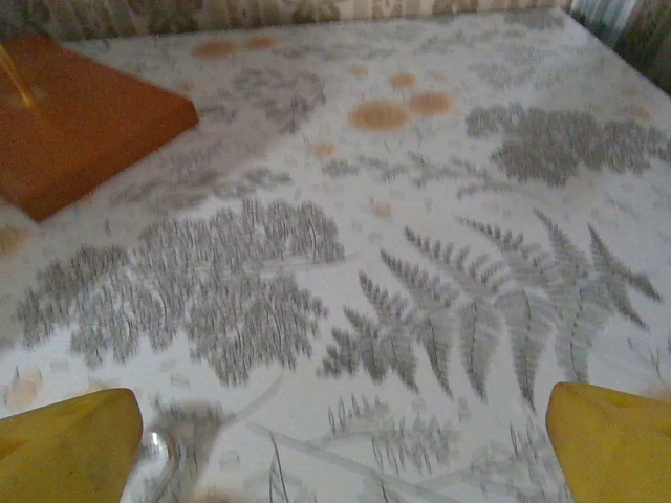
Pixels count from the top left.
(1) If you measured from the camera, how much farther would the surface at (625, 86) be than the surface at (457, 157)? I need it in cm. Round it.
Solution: Roughly 5 centimetres farther from the camera.
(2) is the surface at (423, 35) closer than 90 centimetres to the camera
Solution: yes
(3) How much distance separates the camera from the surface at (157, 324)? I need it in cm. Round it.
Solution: Maybe 18 centimetres.
